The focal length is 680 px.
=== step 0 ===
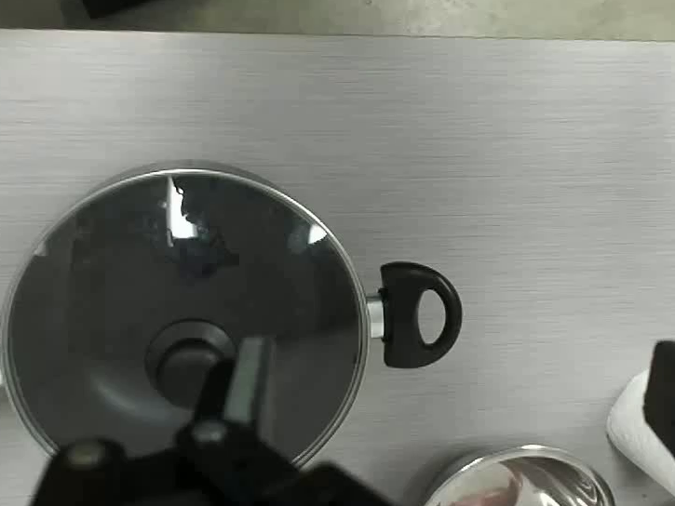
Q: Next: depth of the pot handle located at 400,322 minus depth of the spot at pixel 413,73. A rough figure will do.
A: Approximately -9 cm.
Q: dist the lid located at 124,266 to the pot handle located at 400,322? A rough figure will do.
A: Approximately 19 cm.
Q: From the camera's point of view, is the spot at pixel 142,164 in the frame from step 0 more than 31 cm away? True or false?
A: True.
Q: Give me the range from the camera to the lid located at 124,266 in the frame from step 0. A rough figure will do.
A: Approximately 47 cm.
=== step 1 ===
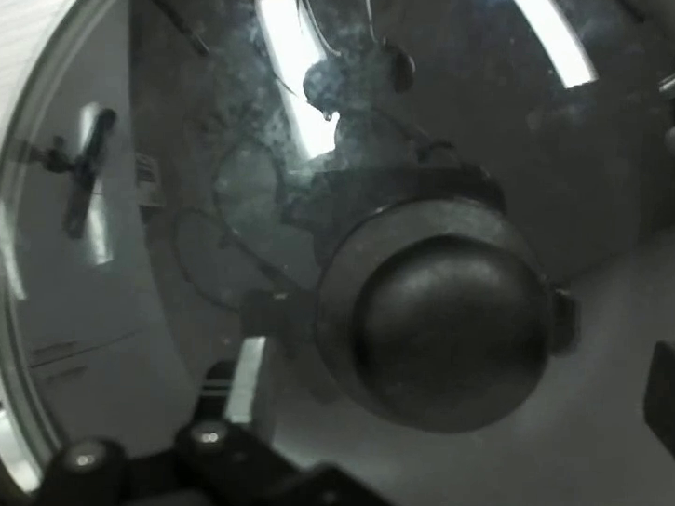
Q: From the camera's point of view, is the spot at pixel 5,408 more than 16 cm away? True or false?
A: True.
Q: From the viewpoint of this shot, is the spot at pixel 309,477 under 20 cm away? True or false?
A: True.
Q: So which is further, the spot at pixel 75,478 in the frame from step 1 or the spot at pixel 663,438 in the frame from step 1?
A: The spot at pixel 663,438 in the frame from step 1.
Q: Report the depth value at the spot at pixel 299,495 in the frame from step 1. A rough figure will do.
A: Approximately 9 cm.
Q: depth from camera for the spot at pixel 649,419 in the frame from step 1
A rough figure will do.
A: Approximately 16 cm.
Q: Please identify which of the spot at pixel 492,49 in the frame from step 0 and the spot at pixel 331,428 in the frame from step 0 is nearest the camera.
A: The spot at pixel 331,428 in the frame from step 0.
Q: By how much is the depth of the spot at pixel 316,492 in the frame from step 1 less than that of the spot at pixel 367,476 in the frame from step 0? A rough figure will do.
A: 55 cm.
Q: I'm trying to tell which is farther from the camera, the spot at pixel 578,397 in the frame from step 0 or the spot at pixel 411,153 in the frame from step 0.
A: The spot at pixel 578,397 in the frame from step 0.
